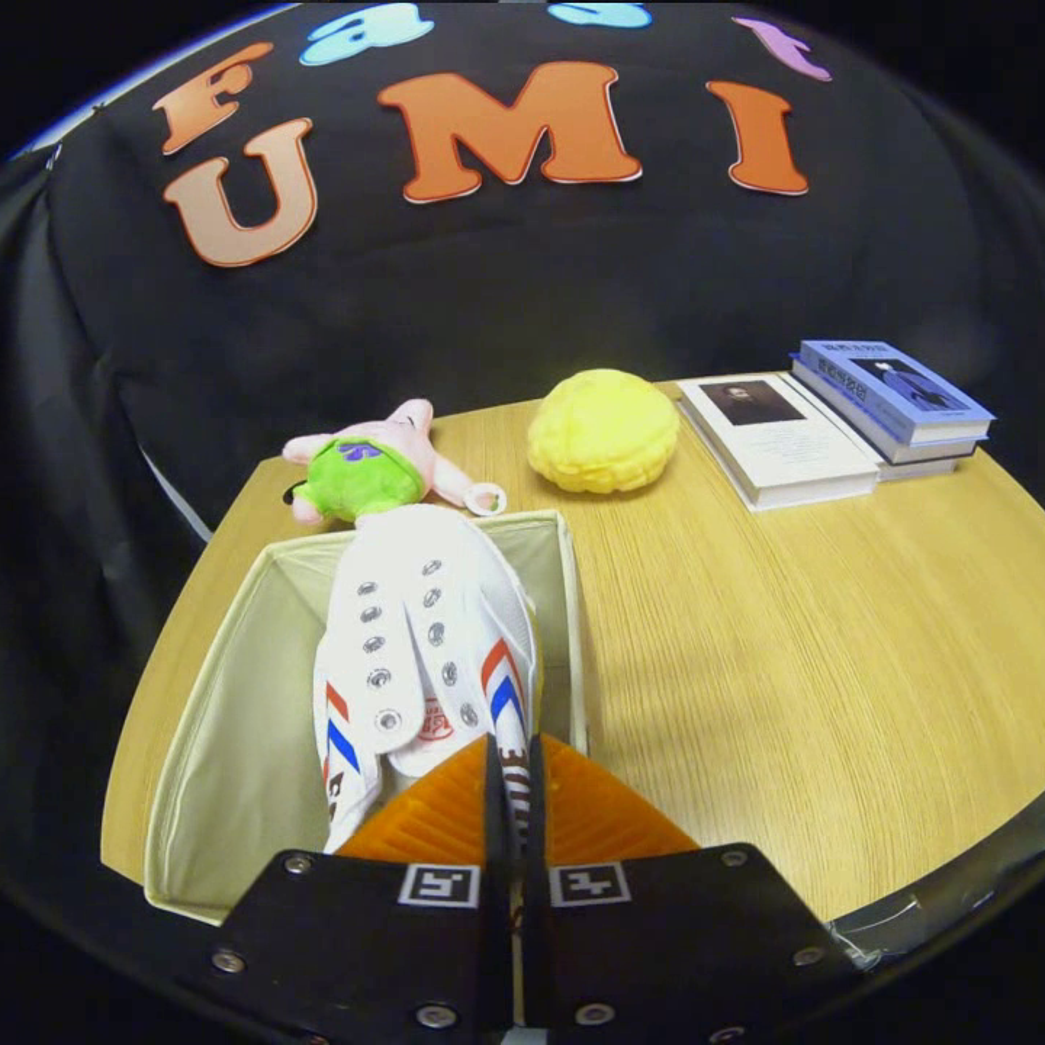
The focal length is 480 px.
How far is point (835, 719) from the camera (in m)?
0.26
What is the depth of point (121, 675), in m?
0.66
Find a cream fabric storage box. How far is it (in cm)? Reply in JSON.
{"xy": [235, 810], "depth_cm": 17.9}
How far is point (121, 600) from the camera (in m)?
0.70
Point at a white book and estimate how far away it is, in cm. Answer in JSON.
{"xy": [797, 459], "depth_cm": 43.8}
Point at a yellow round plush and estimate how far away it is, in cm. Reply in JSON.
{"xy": [603, 425], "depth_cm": 44.4}
